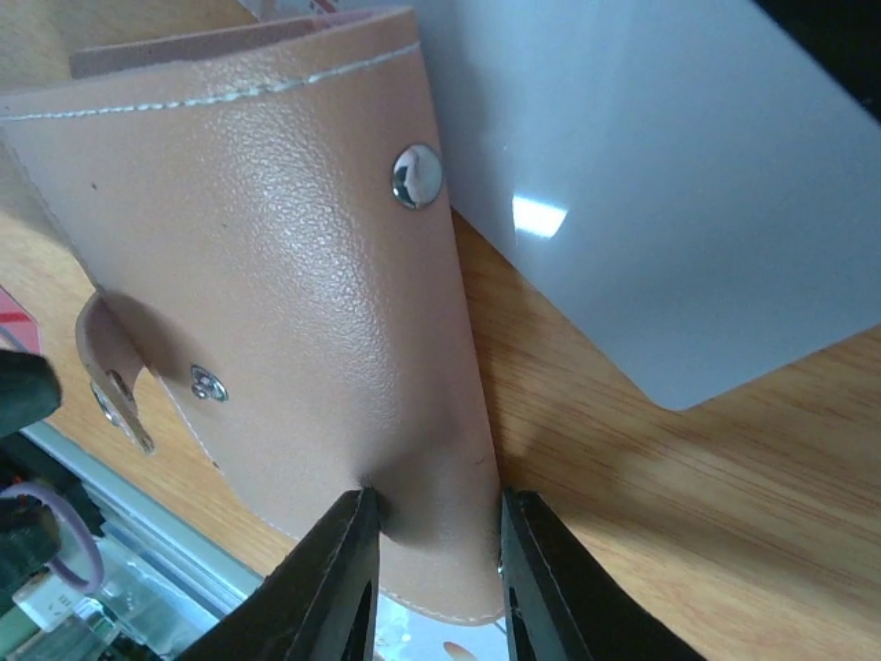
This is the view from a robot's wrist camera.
Distance of the red card from the gripper fingertips?
[A] 12 cm [B] 21 cm [C] 7 cm
Answer: B
